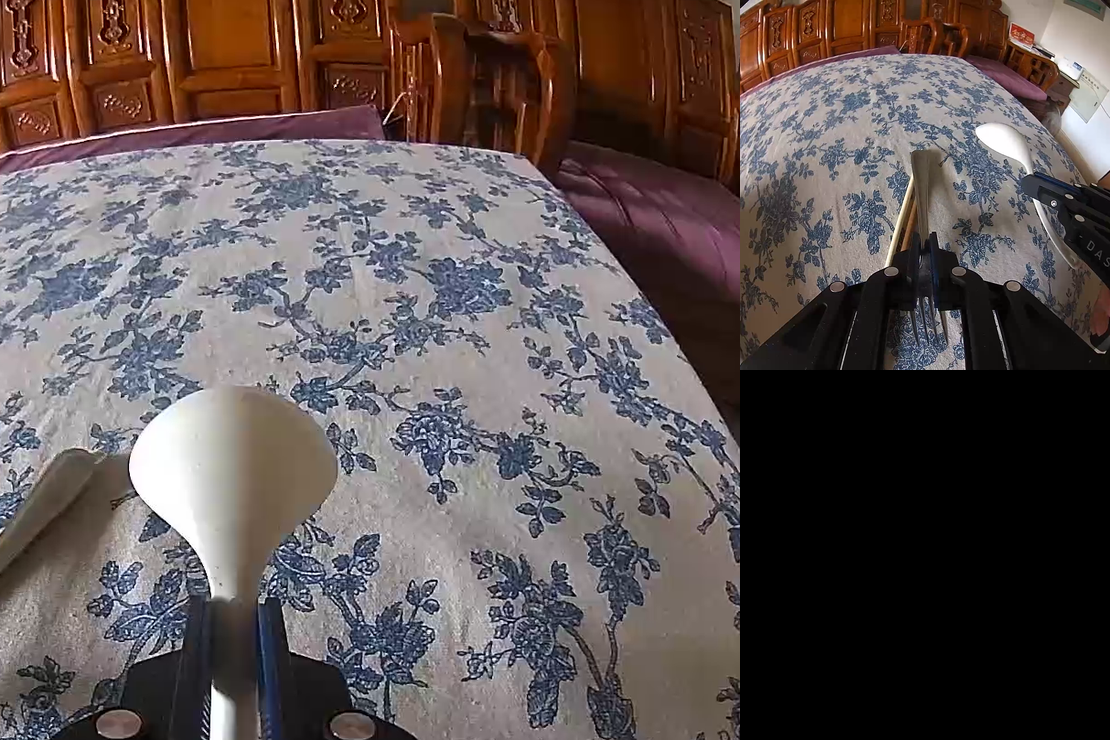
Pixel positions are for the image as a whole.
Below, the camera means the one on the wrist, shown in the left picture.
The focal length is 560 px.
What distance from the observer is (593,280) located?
34.4 centimetres

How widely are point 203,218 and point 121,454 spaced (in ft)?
0.739

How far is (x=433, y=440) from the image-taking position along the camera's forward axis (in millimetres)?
220

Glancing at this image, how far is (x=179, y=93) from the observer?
1047 millimetres

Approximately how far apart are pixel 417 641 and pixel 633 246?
2.081 feet

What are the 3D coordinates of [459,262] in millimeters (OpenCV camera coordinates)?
(56, -67, 340)

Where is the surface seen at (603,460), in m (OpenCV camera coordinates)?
(0.100, 0.033, 0.221)

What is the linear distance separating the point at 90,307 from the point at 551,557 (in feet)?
0.850

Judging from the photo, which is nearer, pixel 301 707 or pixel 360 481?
pixel 301 707

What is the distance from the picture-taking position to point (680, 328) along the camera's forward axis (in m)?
0.667

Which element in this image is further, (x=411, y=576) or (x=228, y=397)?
(x=411, y=576)

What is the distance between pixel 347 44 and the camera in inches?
40.31

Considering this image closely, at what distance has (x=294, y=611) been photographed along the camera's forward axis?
15.8 centimetres

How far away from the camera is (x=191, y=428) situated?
137mm

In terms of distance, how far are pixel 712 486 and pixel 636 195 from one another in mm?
683

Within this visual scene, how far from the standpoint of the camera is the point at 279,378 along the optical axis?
24.1 cm

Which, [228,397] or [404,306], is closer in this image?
[228,397]
